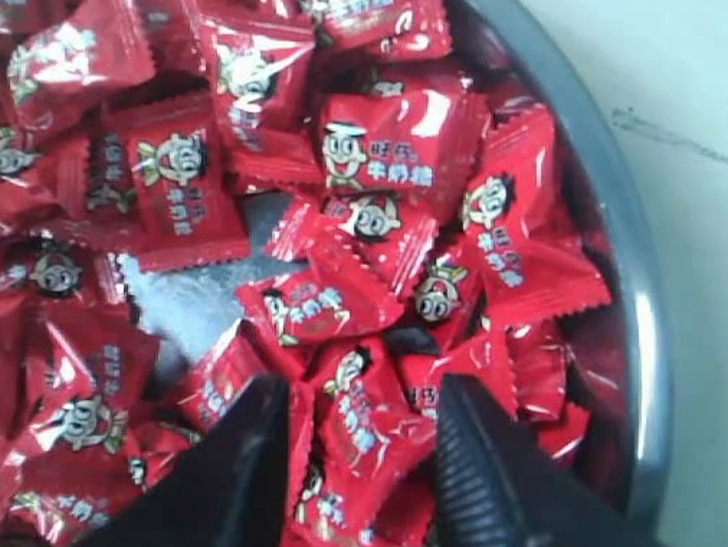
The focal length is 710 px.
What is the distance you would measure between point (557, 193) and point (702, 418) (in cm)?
6.9

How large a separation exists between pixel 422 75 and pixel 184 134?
0.058 metres

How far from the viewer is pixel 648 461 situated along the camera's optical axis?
136 mm

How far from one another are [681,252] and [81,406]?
0.145 m

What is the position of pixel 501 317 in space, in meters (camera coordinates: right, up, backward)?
(0.031, -0.010, -0.161)

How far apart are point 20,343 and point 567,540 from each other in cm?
14.6

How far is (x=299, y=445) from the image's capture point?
0.165 metres

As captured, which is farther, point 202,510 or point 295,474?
point 295,474

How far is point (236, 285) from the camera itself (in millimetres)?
187

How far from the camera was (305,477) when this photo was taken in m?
0.168

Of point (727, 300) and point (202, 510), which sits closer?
point (202, 510)

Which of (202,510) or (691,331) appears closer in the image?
(202,510)

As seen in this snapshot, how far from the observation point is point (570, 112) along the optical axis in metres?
0.142

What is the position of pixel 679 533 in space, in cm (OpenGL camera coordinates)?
(7.4, -6.1, -17.1)

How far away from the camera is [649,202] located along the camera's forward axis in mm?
175

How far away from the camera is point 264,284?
0.576ft

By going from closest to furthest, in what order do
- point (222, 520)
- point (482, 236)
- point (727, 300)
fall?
point (222, 520), point (482, 236), point (727, 300)

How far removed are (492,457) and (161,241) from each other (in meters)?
0.118

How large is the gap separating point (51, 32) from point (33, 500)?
0.109 m

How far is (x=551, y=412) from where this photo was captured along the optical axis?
154mm

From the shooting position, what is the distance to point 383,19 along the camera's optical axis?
0.491ft

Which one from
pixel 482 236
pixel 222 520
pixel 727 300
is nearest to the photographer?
pixel 222 520

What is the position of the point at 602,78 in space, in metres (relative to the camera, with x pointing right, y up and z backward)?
(0.061, 0.050, -0.179)
